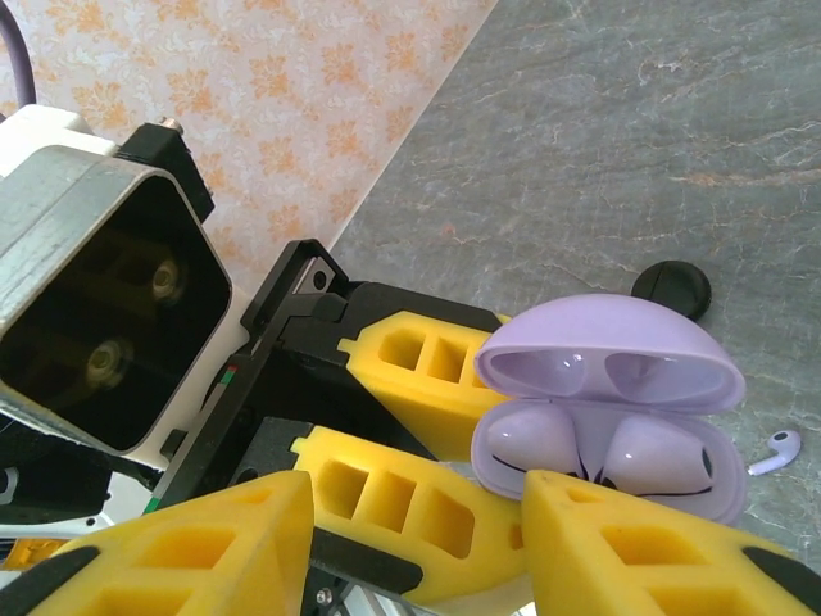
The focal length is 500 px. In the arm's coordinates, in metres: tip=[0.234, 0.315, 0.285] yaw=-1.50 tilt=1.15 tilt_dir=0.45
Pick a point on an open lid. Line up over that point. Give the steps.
Open lid: at (609, 353)
Going straight down, the gripper lands at: (445, 499)
Gap right in the image ≈ 0.038 m
Gap up in the image ≈ 0.018 m
Image right, in the arm's axes = (cos(yaw), sin(yaw)) = (cos(-1.50), sin(-1.50)) = (0.071, -0.997)
Image up, in the arm's axes = (-sin(yaw), cos(yaw)) = (0.997, 0.071)
Move = gap right * image right + gap up * image up = 0.038 * (0.071, -0.997) + 0.018 * (0.997, 0.071) = (0.021, -0.037) m
New position = tip + move = (0.234, 0.315) + (0.021, -0.037) = (0.255, 0.278) m
Distance to move = sqrt(0.021^2 + (-0.037)^2) = 0.043 m
Lined up before moving (within 0.02 m)? 0.043 >= 0.02, so no
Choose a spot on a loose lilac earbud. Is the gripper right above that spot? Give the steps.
Loose lilac earbud: at (776, 449)
Going straight down, the gripper lands at: (445, 499)
Gap right in the image ≈ 0.041 m
Gap up in the image ≈ 0.057 m
Image right, in the arm's axes = (cos(yaw), sin(yaw)) = (cos(-1.50), sin(-1.50)) = (0.071, -0.997)
Image up, in the arm's axes = (-sin(yaw), cos(yaw)) = (0.997, 0.071)
Move = gap right * image right + gap up * image up = 0.041 * (0.071, -0.997) + 0.057 * (0.997, 0.071) = (0.060, -0.037) m
New position = tip + move = (0.234, 0.315) + (0.060, -0.037) = (0.294, 0.278) m
Distance to move = sqrt(0.060^2 + (-0.037)^2) = 0.070 m
Lined up (within 0.02 m)? 0.070 >= 0.02, so no
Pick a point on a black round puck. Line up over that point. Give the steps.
Black round puck: at (674, 285)
Going straight down, the gripper lands at: (445, 499)
Gap right in the image ≈ 0.020 m
Gap up in the image ≈ 0.167 m
Image right, in the arm's axes = (cos(yaw), sin(yaw)) = (cos(-1.50), sin(-1.50)) = (0.071, -0.997)
Image up, in the arm's axes = (-sin(yaw), cos(yaw)) = (0.997, 0.071)
Move = gap right * image right + gap up * image up = 0.020 * (0.071, -0.997) + 0.167 * (0.997, 0.071) = (0.168, -0.008) m
New position = tip + move = (0.234, 0.315) + (0.168, -0.008) = (0.402, 0.307) m
Distance to move = sqrt(0.168^2 + (-0.008)^2) = 0.168 m
Lined up before moving (within 0.02 m)? 0.168 >= 0.02, so no
